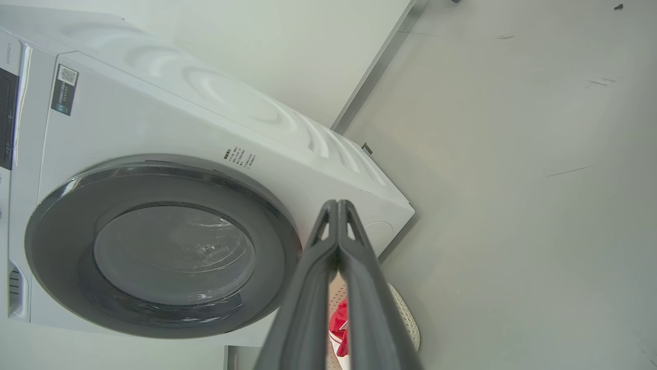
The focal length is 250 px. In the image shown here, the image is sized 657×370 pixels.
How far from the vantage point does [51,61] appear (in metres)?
0.246
